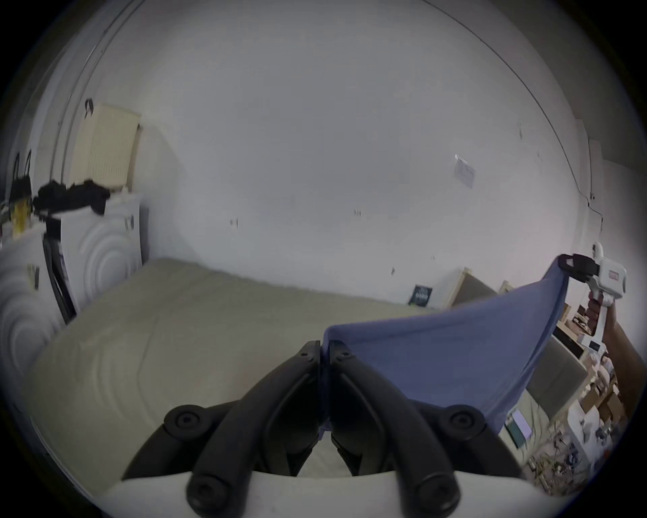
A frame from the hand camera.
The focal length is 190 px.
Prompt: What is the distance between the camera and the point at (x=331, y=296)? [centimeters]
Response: 103.8

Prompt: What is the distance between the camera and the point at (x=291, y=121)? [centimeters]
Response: 80.6

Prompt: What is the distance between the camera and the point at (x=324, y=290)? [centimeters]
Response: 115.0

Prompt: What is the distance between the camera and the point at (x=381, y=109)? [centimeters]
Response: 81.6

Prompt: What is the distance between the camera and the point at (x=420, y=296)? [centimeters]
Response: 125.6

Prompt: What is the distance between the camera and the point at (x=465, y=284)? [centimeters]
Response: 112.1

